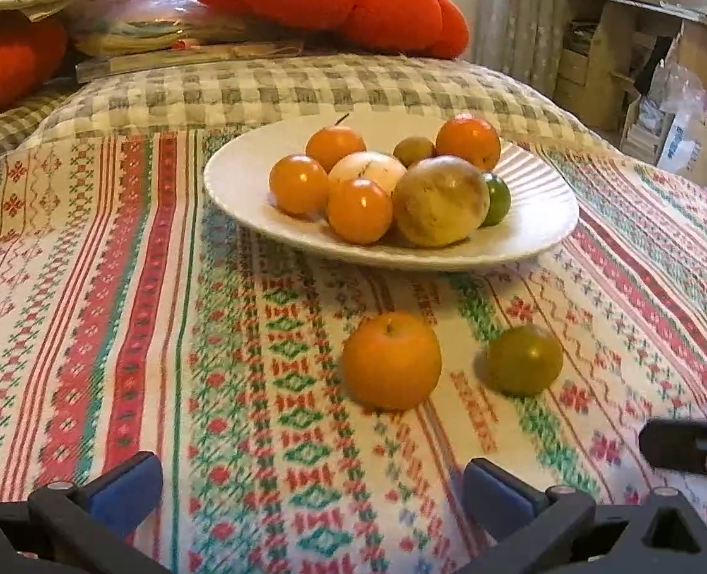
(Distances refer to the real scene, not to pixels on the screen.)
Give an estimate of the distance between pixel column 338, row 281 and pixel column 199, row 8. Roughly 49.3 centimetres
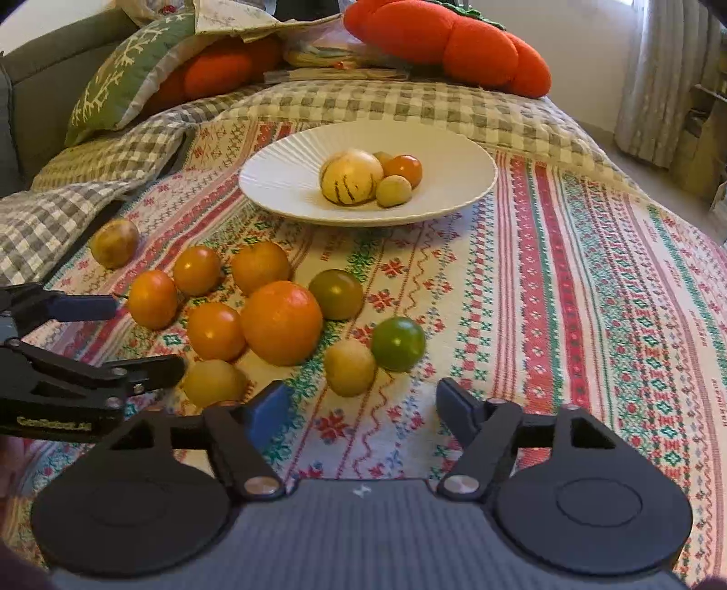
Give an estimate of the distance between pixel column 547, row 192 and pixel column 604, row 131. Roughly 213.7 centimetres
